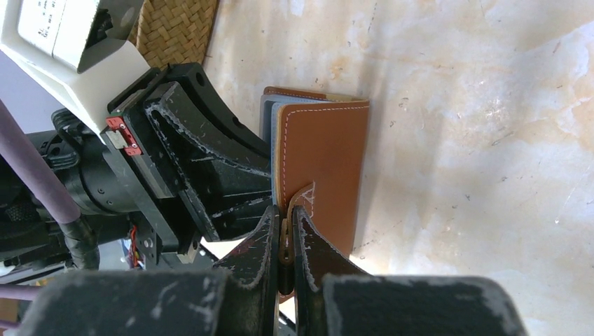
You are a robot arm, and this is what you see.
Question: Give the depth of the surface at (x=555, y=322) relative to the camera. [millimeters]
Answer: around 135 millimeters

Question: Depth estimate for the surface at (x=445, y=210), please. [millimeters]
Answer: around 159 millimeters

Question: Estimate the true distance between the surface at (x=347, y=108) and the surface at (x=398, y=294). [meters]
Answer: around 0.136 meters

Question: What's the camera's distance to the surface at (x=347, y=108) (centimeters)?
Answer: around 16.0 centimeters

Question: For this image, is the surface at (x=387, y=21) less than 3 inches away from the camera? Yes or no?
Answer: no

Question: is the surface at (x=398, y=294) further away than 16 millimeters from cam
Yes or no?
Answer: yes

